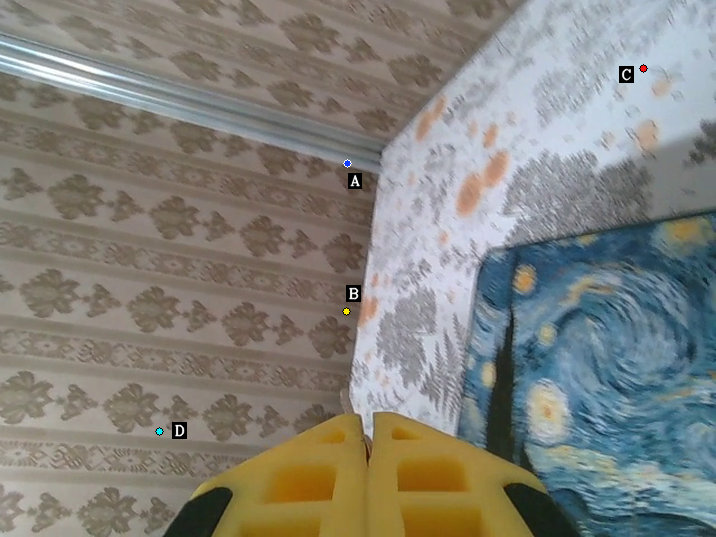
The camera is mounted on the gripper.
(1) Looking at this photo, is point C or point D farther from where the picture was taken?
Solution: point D
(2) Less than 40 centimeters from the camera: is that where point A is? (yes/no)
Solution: no
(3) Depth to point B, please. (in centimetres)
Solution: 73.2
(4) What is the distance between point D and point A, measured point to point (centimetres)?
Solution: 51.4
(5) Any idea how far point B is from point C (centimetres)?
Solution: 55.5
